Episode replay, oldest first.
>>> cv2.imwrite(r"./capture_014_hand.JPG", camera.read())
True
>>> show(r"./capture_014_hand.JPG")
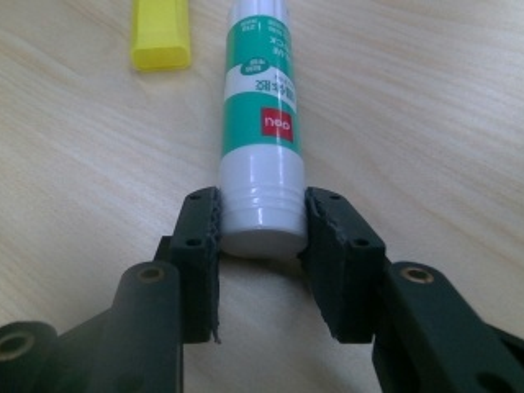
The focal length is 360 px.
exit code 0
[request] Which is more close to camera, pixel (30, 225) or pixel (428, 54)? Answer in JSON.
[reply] {"value": "pixel (30, 225)"}
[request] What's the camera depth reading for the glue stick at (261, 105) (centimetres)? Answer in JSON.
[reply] {"value_cm": 9.4}
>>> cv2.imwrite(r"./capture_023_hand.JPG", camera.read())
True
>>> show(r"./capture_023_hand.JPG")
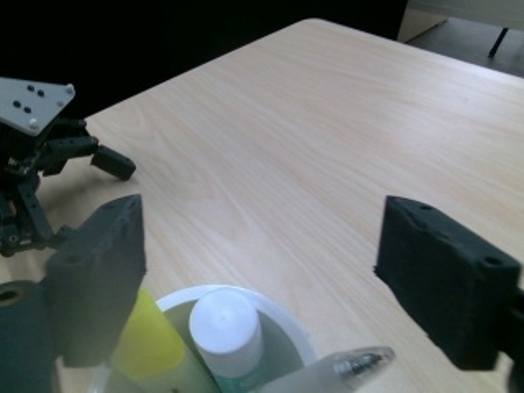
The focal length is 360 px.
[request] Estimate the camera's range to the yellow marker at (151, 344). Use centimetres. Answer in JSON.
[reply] {"value_cm": 12.4}
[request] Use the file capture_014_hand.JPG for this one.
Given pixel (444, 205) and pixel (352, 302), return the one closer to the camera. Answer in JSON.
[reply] {"value": "pixel (352, 302)"}
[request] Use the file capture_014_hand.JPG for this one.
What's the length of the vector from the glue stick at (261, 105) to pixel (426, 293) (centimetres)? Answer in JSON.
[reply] {"value_cm": 5.8}
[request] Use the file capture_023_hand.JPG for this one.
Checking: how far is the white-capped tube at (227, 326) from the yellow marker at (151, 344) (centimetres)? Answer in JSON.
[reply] {"value_cm": 2.8}
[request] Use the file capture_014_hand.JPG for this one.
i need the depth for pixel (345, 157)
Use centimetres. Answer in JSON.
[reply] {"value_cm": 13.2}
